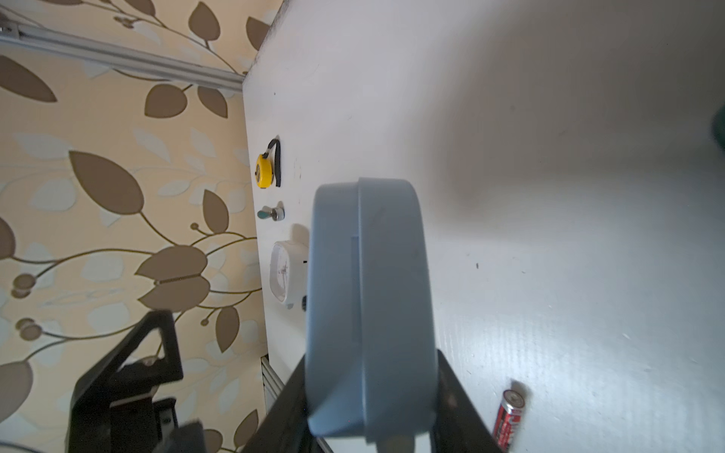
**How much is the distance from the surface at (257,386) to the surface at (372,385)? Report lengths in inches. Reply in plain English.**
My estimate is 33.9 inches.

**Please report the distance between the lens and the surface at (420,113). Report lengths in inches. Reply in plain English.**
Approximately 8.4 inches.

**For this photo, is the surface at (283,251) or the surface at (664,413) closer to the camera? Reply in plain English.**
The nearer one is the surface at (664,413).

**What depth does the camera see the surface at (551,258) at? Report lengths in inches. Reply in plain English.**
It's 5.9 inches away.

